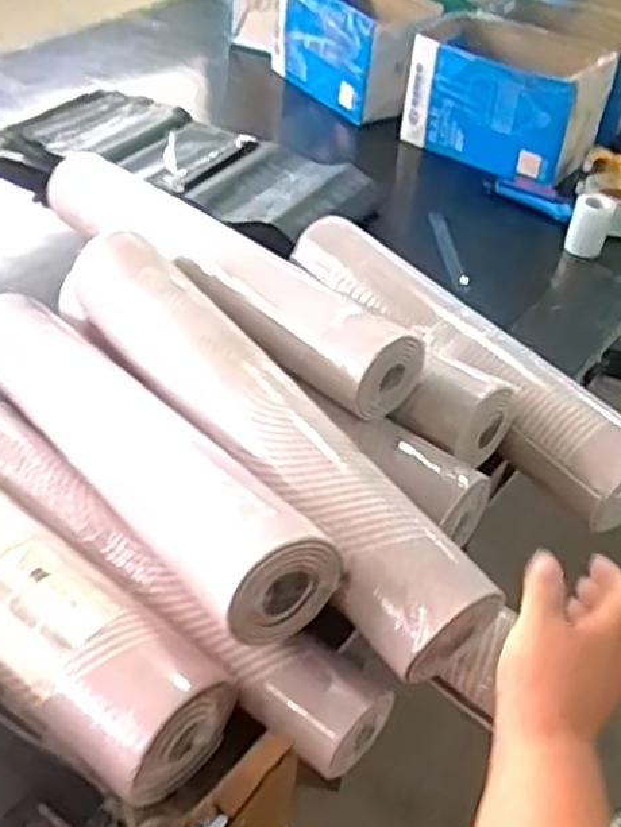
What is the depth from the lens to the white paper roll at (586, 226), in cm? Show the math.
Edge pixels: (600, 192), (578, 259)
True size parallel to the image plane: about 9.7 cm
Size in pixels = sqrt((600 - 578)^2 + (259 - 192)^2) = 71 px
Focal length: about 840 px
Depth = focal length * true size / size in pixels = 840 * 9.7 / 71 = 114.8 cm
